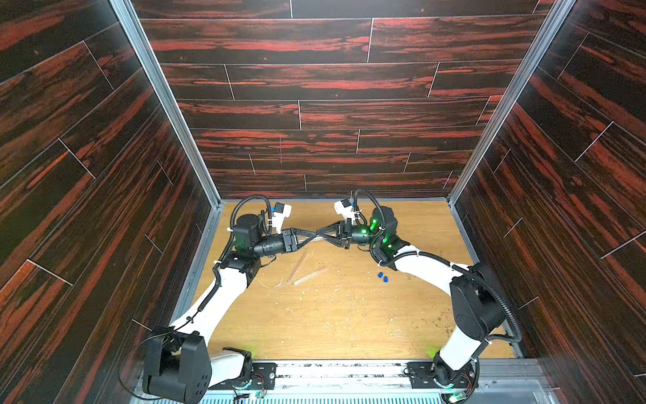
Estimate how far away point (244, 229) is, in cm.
59.3
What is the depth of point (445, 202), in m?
1.225
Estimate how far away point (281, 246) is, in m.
0.676
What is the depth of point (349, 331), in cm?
83.7
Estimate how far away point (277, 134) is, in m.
0.955
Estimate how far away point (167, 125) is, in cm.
89.1
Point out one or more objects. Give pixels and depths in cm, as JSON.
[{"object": "clear test tube", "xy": [303, 257], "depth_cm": 101.0}, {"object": "clear test tube", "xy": [322, 270], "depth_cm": 97.8}]
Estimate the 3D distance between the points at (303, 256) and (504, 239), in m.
0.756
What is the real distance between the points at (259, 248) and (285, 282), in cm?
33.0
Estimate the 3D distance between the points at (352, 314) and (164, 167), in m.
0.838
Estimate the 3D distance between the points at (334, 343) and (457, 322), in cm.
43.1
